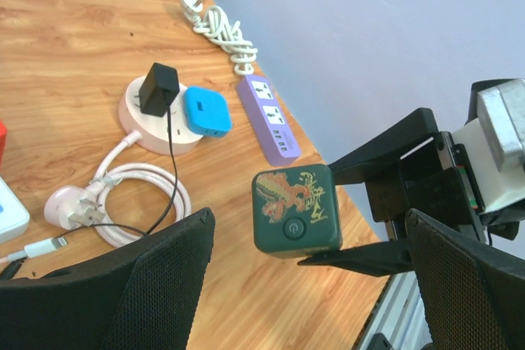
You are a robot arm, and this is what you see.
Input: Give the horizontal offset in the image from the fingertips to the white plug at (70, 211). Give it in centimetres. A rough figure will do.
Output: left: 20 cm
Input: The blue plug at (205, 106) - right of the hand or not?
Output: no
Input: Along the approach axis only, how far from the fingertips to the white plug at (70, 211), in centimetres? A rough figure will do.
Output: 6 cm
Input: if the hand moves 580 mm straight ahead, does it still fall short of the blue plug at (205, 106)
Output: no
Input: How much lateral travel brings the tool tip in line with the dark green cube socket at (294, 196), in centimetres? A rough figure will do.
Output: left: 1 cm
